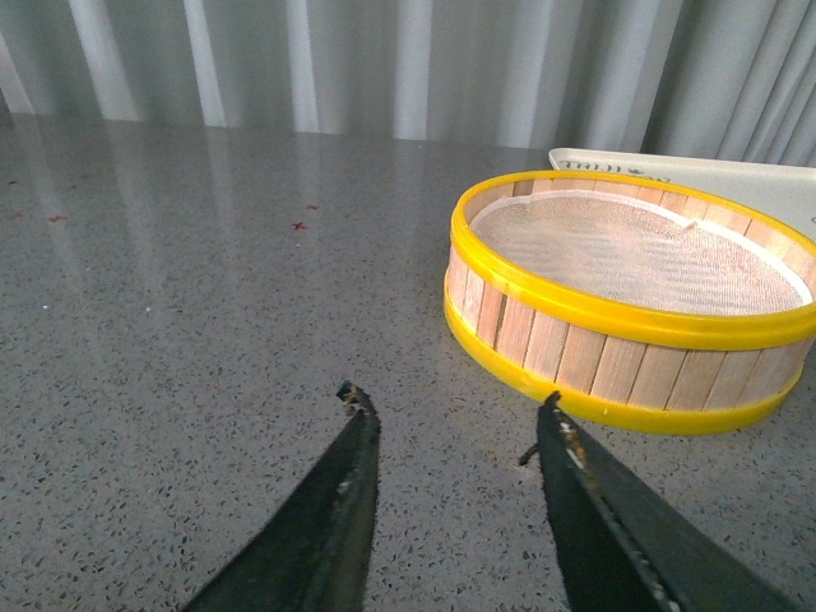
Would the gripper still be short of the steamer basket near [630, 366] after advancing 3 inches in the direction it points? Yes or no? Yes.
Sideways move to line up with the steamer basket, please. Right 4 inches.
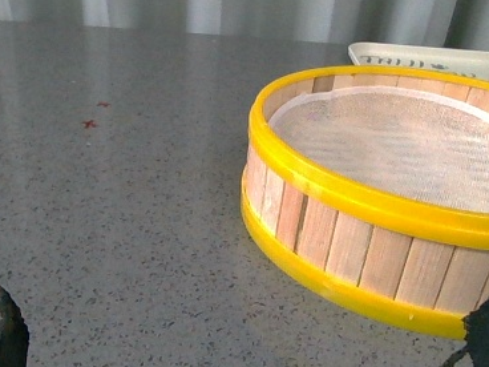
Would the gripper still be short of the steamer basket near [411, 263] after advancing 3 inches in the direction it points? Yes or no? Yes.
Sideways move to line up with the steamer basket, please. Right 3 inches.
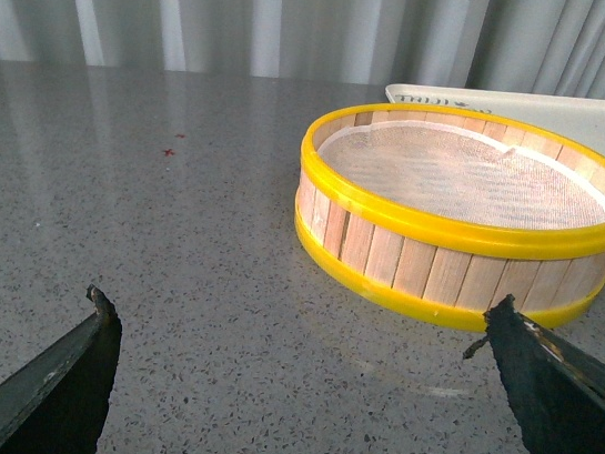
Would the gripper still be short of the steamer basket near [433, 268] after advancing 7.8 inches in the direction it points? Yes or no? No.
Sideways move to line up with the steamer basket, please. Right 3 inches.
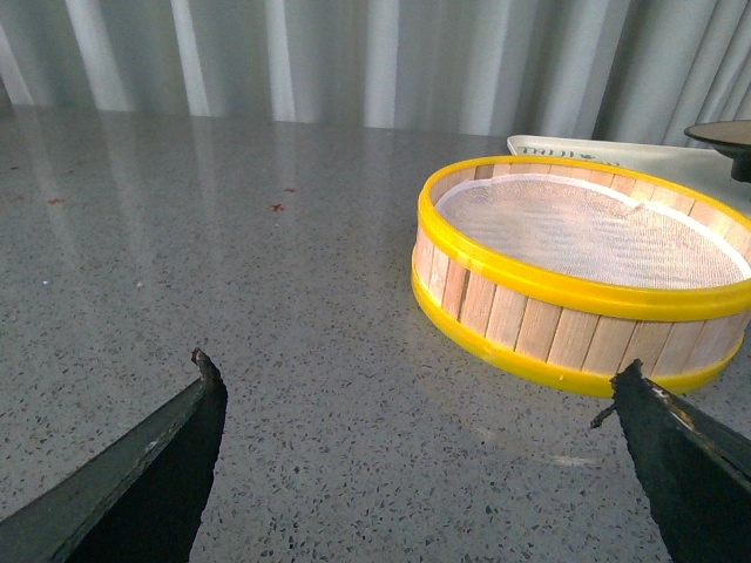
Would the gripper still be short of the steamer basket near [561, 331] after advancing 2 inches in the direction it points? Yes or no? Yes.
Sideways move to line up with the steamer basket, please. Right 3 inches.
